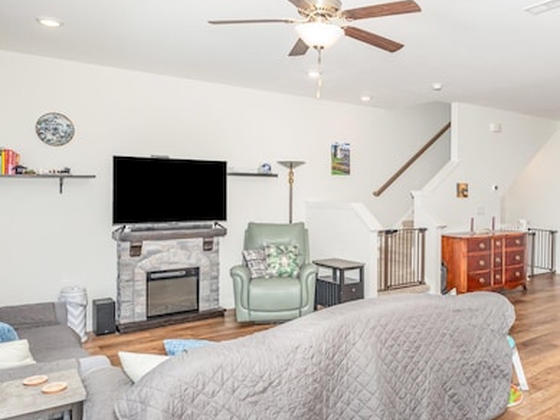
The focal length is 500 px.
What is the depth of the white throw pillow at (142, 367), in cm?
193.9
